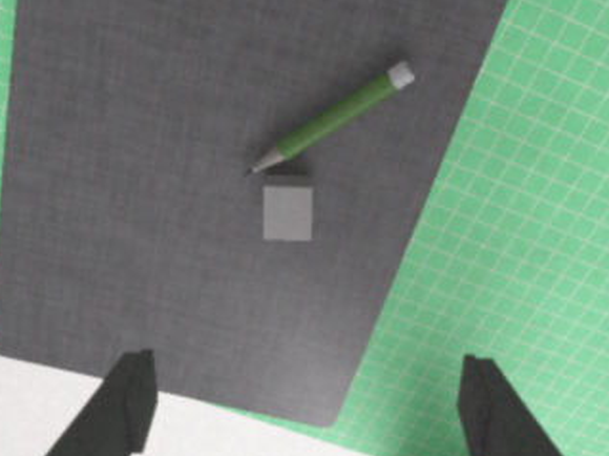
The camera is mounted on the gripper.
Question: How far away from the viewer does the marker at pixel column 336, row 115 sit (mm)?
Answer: The marker at pixel column 336, row 115 sits about 351 millimeters away.

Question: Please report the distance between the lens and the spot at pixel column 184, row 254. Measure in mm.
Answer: Looks like 411 millimeters.

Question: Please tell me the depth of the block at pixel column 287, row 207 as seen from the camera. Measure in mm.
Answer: 376 millimeters or so.

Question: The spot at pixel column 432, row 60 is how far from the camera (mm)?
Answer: That's 345 millimeters.

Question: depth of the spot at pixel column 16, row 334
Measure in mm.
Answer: The spot at pixel column 16, row 334 sits about 447 millimeters away.

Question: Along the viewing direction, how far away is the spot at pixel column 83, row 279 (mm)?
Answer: Close to 423 millimeters.

